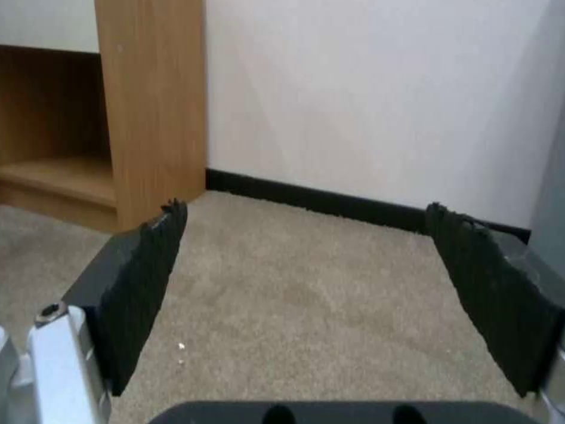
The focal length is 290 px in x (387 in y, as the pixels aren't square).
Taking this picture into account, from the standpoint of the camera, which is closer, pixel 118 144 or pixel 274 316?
pixel 274 316

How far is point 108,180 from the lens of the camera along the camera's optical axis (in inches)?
26.99

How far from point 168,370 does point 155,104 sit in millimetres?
456

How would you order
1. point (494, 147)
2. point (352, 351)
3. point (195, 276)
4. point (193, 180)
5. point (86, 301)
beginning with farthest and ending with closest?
point (193, 180), point (494, 147), point (195, 276), point (352, 351), point (86, 301)

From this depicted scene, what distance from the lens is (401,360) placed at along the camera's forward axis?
0.396 metres

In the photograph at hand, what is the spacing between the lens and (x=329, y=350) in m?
0.406

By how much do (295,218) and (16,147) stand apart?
720mm

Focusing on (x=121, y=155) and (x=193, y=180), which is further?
(x=193, y=180)

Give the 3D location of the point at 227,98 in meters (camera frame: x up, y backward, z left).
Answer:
(0.240, -0.816, 0.156)

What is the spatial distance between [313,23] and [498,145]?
1.535 ft

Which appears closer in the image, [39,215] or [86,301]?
[86,301]

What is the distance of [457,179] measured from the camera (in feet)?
2.238

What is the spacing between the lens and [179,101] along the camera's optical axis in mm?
721

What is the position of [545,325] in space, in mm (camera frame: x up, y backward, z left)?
(-21, -69, -63)

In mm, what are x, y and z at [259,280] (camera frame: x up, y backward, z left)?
(-95, -530, 41)

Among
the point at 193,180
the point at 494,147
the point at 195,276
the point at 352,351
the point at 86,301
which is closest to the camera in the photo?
the point at 86,301

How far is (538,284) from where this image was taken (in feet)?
0.241

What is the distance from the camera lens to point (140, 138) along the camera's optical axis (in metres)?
0.617

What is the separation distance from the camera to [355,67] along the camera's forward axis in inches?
27.23

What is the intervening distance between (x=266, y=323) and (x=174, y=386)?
146mm

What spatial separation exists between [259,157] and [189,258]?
34.1 centimetres

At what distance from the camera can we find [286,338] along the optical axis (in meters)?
0.418

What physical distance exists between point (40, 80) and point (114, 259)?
935 mm
